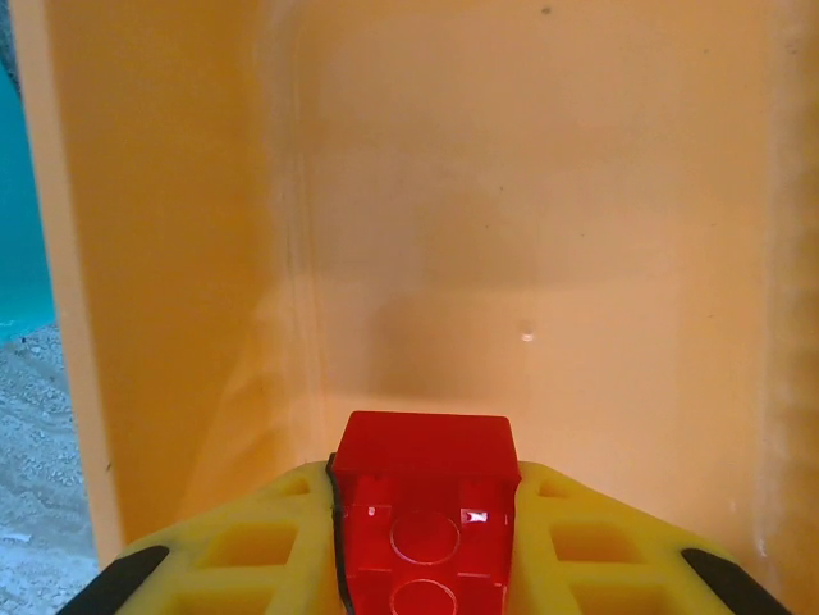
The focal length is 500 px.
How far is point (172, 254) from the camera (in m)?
0.099
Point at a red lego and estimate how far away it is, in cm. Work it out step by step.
Position in the image: (426, 510)
Edge pixels: (334, 513), (513, 513)
Size in pixels = 513 - 334 = 179 px
True size ≈ 2.6 cm
Depth = focal length * true size / size in pixels = 500 * 2.6 / 179 = 7.3 cm
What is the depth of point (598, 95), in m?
0.124
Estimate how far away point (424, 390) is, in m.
0.138
